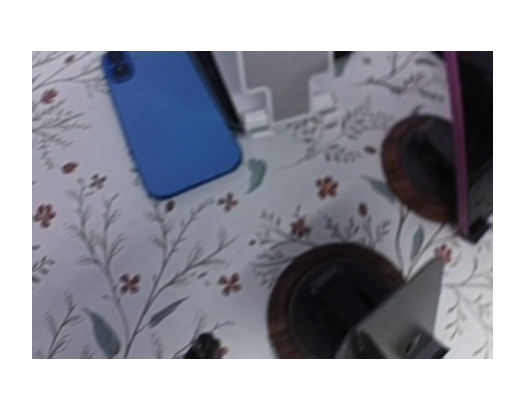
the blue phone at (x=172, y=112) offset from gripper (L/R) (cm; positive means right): -8
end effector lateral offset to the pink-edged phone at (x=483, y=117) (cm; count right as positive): +12
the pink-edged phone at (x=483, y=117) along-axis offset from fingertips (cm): 14
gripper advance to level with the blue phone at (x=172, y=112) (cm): 20
